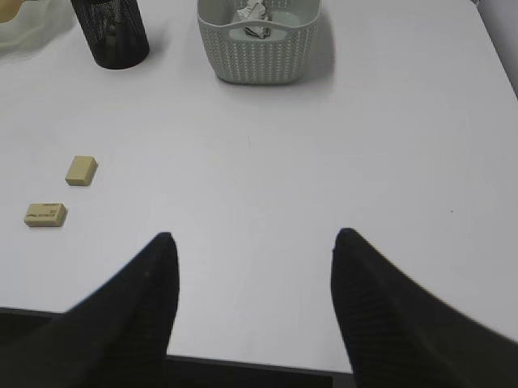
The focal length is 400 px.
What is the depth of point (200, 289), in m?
0.350
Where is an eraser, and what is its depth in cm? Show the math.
Pixel: (45, 215)
Opposite edges: (45, 204), (45, 226)
Size in the image = 226 − 204 = 22 px
Physical size ≈ 2.2 cm
Distance = focal length × physical size ÷ size in the image = 400 × 2.2 ÷ 22 = 40.0 cm
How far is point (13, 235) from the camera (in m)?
0.387
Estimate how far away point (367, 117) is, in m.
0.474
